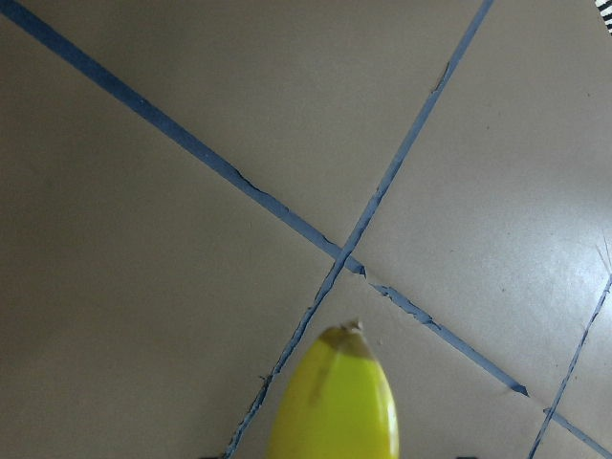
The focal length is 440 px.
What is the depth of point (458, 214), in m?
0.419
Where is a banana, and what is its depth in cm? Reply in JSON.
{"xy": [337, 411], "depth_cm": 14.7}
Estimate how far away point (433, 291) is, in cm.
41.5
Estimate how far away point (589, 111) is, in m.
0.508
